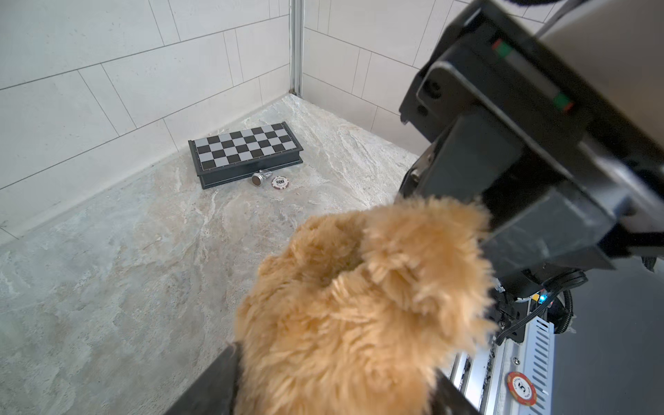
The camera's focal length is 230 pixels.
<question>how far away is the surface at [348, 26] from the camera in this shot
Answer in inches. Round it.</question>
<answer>The camera is 25 inches from the surface at [348, 26].</answer>
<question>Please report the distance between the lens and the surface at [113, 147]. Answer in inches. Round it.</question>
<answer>20 inches, roughly.</answer>
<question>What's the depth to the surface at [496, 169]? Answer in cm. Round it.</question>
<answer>Around 7 centimeters.</answer>
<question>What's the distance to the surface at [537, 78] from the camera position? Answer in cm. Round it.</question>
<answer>Approximately 7 centimeters.</answer>
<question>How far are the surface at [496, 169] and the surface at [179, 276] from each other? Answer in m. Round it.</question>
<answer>~0.46 meters</answer>
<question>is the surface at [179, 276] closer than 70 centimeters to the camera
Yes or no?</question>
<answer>yes</answer>
